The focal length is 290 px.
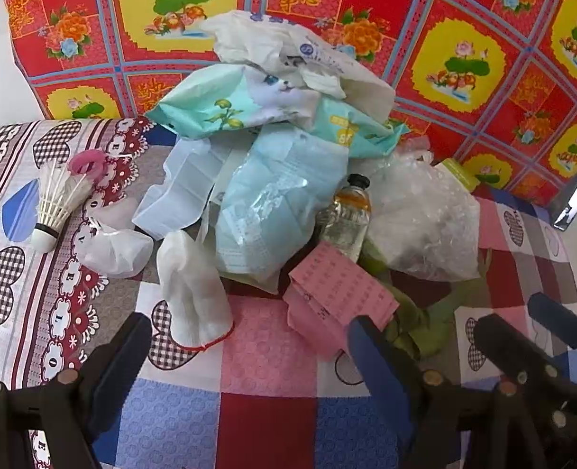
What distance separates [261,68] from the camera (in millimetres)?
173

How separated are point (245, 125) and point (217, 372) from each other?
0.196 metres

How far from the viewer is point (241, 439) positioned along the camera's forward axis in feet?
0.639

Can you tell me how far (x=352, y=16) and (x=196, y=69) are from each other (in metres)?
0.166

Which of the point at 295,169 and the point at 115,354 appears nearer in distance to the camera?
the point at 115,354

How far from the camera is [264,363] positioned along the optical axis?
0.233m

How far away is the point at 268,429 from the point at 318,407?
48 millimetres

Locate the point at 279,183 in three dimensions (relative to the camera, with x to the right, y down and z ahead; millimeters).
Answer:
(-6, -36, 207)

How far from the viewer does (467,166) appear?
368 millimetres

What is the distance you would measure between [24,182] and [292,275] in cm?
34.6

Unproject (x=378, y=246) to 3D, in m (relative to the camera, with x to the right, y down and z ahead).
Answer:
(0.085, 0.011, 0.265)

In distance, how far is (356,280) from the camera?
0.218m

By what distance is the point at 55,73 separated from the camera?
0.218 m

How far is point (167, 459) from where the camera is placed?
0.168 metres

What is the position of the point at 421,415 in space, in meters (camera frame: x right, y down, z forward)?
(0.040, 0.050, 0.065)

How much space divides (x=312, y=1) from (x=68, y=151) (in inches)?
12.54

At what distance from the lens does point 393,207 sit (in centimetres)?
28.3

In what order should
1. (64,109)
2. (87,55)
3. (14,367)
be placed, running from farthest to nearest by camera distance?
(64,109) > (87,55) > (14,367)

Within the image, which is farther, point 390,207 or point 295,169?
point 390,207

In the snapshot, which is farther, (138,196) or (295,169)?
(138,196)

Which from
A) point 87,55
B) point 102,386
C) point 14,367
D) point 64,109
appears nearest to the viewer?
point 102,386

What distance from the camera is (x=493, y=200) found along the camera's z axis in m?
0.389

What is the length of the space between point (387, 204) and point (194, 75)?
0.703 feet
